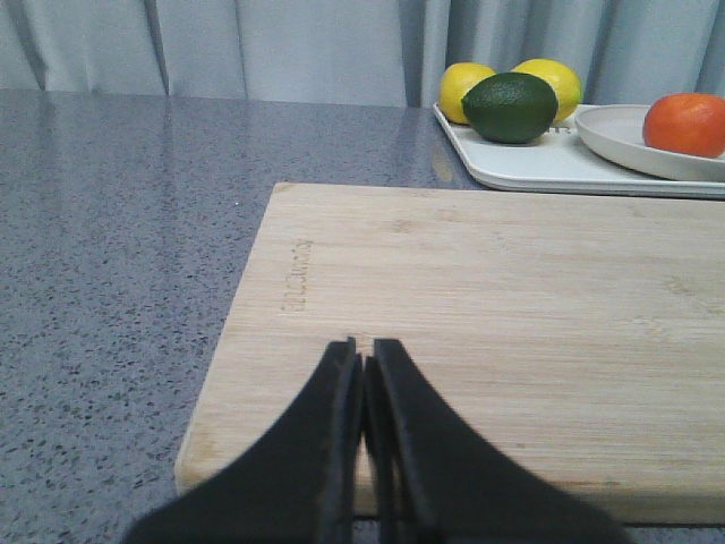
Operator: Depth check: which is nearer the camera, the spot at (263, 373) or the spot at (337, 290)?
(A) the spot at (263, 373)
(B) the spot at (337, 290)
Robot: A
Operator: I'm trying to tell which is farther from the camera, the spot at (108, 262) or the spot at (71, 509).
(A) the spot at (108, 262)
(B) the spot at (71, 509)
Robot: A
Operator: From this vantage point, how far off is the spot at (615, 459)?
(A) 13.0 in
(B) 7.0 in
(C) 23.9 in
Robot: B
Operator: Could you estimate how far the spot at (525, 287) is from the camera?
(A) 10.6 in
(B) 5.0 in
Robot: A
